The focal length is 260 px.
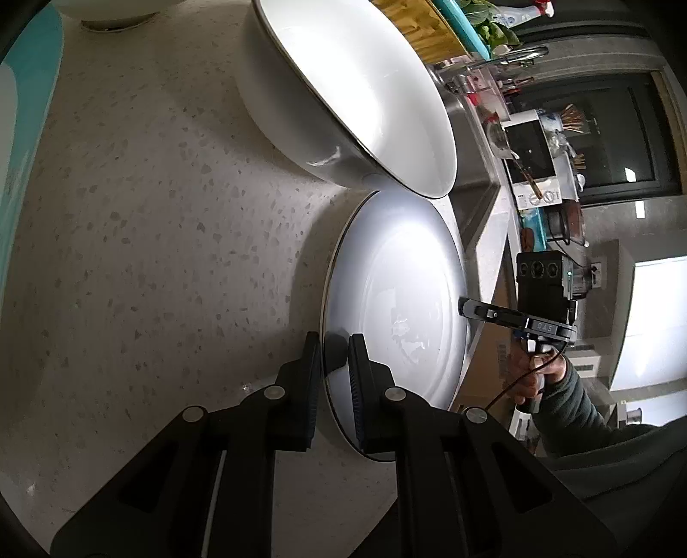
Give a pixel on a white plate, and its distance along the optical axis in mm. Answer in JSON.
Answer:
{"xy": [399, 300], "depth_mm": 169}

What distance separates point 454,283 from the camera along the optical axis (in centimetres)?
22.6

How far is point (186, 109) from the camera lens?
87mm

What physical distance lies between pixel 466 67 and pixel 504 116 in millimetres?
342

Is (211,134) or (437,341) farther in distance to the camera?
(437,341)

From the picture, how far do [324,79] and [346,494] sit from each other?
0.281 meters

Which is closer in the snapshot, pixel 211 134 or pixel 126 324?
pixel 126 324

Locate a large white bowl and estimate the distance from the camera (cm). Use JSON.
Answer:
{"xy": [364, 94], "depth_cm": 17.4}

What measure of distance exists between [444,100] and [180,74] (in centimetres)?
75.2

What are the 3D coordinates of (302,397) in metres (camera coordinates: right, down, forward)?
(-0.011, 0.038, 0.077)

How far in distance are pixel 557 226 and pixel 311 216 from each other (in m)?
1.607

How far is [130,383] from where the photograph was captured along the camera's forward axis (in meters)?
0.066

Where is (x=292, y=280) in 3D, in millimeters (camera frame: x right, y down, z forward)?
(-21, 1, 121)

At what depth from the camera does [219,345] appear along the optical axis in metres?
0.093

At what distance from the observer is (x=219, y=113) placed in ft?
0.321

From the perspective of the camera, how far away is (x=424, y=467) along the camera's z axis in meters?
0.046

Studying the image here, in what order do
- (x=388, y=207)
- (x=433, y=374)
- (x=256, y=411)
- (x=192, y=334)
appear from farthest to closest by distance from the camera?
1. (x=433, y=374)
2. (x=388, y=207)
3. (x=192, y=334)
4. (x=256, y=411)

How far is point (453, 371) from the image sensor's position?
0.705 ft

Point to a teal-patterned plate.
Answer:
[25,128]

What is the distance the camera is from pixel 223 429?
61 millimetres
